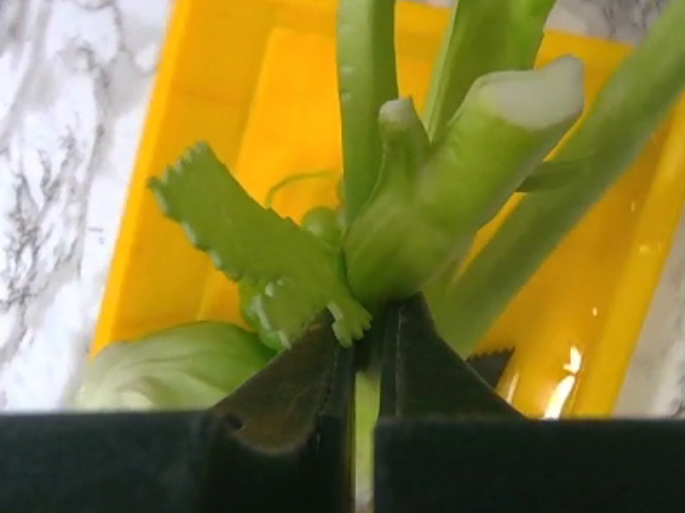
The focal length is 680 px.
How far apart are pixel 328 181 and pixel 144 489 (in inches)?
12.95

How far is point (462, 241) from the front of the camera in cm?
12.1

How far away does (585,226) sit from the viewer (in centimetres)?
29.0

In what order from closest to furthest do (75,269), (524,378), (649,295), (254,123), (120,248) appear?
(649,295) < (524,378) < (120,248) < (254,123) < (75,269)

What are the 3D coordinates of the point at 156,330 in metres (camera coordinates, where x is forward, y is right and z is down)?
(0.372, -0.096, 0.038)

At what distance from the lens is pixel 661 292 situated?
0.279 meters

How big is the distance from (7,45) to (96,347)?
263mm

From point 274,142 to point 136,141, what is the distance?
0.108m

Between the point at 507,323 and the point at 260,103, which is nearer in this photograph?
the point at 507,323

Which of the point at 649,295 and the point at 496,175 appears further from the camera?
the point at 649,295

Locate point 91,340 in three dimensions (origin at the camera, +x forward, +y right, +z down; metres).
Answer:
(0.458, -0.160, 0.053)

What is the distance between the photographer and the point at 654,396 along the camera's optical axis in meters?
0.282

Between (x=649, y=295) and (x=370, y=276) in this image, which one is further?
(x=649, y=295)

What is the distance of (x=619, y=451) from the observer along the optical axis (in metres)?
0.032

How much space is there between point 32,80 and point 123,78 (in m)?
0.089

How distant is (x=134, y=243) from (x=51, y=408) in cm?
19.2

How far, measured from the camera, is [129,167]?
43.5 centimetres

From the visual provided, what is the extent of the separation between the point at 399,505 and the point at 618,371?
23.6 centimetres

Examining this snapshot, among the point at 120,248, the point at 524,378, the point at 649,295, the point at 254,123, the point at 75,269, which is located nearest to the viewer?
the point at 649,295

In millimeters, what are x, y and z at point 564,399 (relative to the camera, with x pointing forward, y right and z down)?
(299, 99, 63)

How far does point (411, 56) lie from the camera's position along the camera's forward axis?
313 mm

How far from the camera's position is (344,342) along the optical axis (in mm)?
107

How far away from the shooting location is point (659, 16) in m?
0.271
